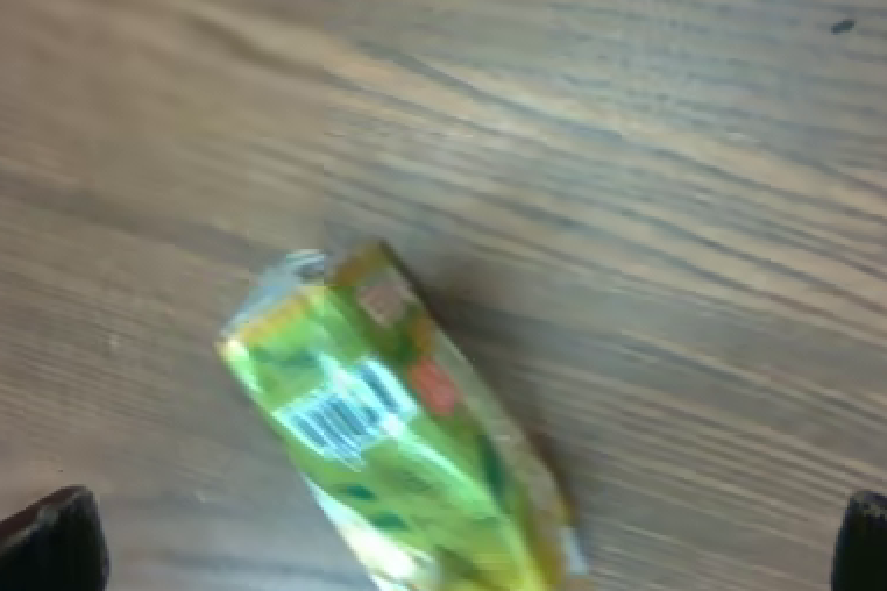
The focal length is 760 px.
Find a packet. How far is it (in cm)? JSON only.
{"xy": [403, 450], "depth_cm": 19.4}
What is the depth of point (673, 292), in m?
0.24
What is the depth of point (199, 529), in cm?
25.8
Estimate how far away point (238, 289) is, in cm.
25.4
